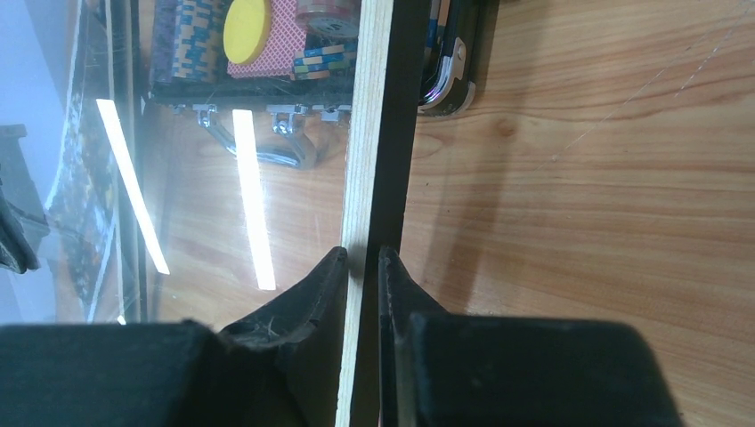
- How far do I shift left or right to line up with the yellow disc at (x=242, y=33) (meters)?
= 0.082 to the left
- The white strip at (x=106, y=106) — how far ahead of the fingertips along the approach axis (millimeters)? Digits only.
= 211
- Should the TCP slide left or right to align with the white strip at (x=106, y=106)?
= left
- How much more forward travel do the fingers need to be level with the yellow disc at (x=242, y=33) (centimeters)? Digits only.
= 17.1
